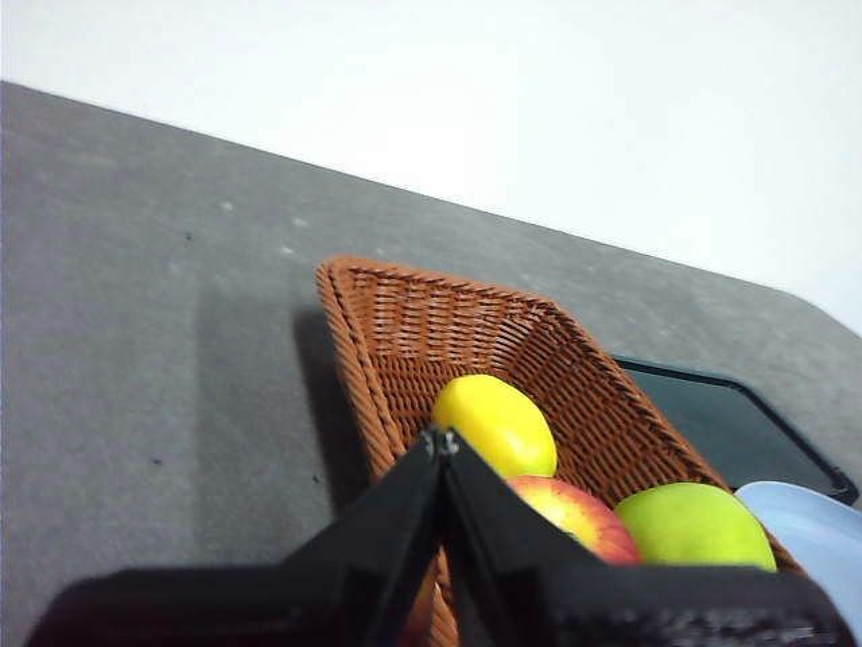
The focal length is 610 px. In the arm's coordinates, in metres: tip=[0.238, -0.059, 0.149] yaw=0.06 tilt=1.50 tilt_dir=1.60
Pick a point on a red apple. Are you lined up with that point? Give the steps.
Red apple: at (575, 516)
Where the gripper would land if lowered straight down: below the picture
Error right in the picture ≈ 0.076 m
Error up in the picture ≈ 0.080 m
Picture right, in the arm's axes = (cos(yaw), sin(yaw)) = (cos(0.06), sin(0.06)) = (0.998, 0.060)
Picture up, in the arm's axes = (-sin(yaw), cos(yaw)) = (-0.060, 0.998)
Move = error right × picture right + error up × picture up = 0.076 × (0.998, 0.060) + 0.080 × (-0.060, 0.998) = (0.071, 0.084) m
Target = tip + move = (0.238, -0.059) + (0.071, 0.084) = (0.309, 0.025) m
Distance to move = √(0.071² + 0.084²) = 0.110 m
Lined up (within 0.02 m)? 0.110 ≥ 0.02, so no
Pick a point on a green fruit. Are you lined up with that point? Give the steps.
Green fruit: at (694, 525)
Where the gripper would land if lowered straight down: below the picture
Error right in the picture ≈ 0.131 m
Error up in the picture ≈ 0.093 m
Picture right, in the arm's axes = (cos(yaw), sin(yaw)) = (cos(0.06), sin(0.06)) = (0.998, 0.060)
Picture up, in the arm's axes = (-sin(yaw), cos(yaw)) = (-0.060, 0.998)
Move = error right × picture right + error up × picture up = 0.131 × (0.998, 0.060) + 0.093 × (-0.060, 0.998) = (0.125, 0.101) m
Target = tip + move = (0.238, -0.059) + (0.125, 0.101) = (0.363, 0.042) m
Distance to move = √(0.125² + 0.101²) = 0.161 m
Lined up (within 0.02 m)? 0.161 ≥ 0.02, so no
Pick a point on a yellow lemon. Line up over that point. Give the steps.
Yellow lemon: at (494, 421)
Where the gripper would land if lowered straight down: below the picture
Error right in the picture ≈ 0.056 m
Error up in the picture ≈ 0.155 m
Picture right, in the arm's axes = (cos(yaw), sin(yaw)) = (cos(0.06), sin(0.06)) = (0.998, 0.060)
Picture up, in the arm's axes = (-sin(yaw), cos(yaw)) = (-0.060, 0.998)
Move = error right × picture right + error up × picture up = 0.056 × (0.998, 0.060) + 0.155 × (-0.060, 0.998) = (0.047, 0.158) m
Target = tip + move = (0.238, -0.059) + (0.047, 0.158) = (0.285, 0.099) m
Distance to move = √(0.047² + 0.158²) = 0.165 m
Lined up to begin with (within 0.02 m)? 0.165 ≥ 0.02, so no
